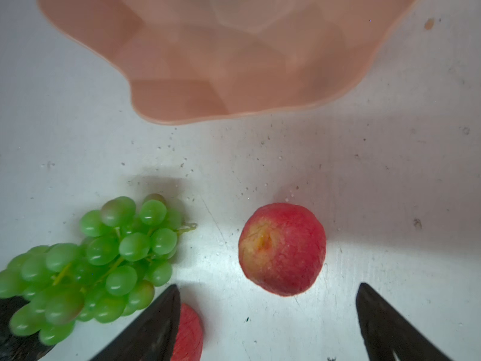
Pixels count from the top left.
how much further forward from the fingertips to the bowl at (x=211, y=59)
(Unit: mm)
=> 115
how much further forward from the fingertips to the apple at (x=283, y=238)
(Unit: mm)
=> 27
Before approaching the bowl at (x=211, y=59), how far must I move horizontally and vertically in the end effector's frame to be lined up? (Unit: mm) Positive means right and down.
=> -40, -94
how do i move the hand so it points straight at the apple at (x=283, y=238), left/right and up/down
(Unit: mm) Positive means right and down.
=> 11, -7
